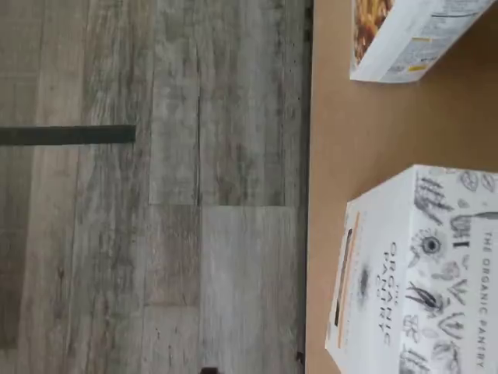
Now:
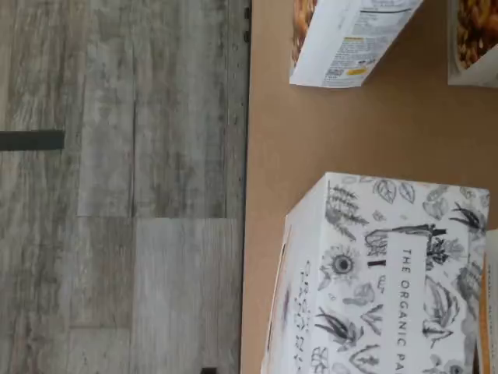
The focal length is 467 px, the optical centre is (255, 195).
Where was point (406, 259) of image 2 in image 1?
[487, 240]
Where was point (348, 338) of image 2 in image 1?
[436, 307]
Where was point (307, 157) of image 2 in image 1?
[367, 148]
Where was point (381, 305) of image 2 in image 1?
[465, 280]
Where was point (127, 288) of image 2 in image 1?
[194, 270]
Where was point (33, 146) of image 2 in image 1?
[108, 139]
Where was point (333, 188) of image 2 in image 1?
[421, 179]
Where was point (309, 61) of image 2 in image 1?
[373, 60]
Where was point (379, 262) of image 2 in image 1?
[463, 243]
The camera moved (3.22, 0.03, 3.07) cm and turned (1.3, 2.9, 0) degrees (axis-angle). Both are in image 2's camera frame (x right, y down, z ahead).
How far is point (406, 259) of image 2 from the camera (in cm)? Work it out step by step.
Match in image 1: (487, 240)
Lens distortion: small
Without the rotation = (487, 240) rotated by (-1.3, -2.9, 0) degrees = (459, 250)
Shift in x = 459 − 406 = 53 px
Pixels from centre = 459 − 255 = 204 px
Depth = (focal length × move right − pixels from centre × move ahead) / shift = (467 × 3.22 − 204 × 3.07) / 53 = (1503.74 − 626.28) / 53 = 877.46 / 53 = 16.6 cm
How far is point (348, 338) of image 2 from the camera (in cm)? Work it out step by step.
Match in image 1: (436, 307)
Lens distortion: small
Without the rotation = (436, 307) rotated by (-1.3, -2.9, 0) degrees = (410, 316)
Shift in x = 410 − 348 = 62 px
Pixels from centre = 410 − 255 = 155 px
Depth = (focal length × move right − pixels from centre × move ahead) / shift = (467 × 3.22 − 155 × 3.07) / 62 = (1503.74 − 475.85) / 62 = 1027.89 / 62 = 16.6 cm
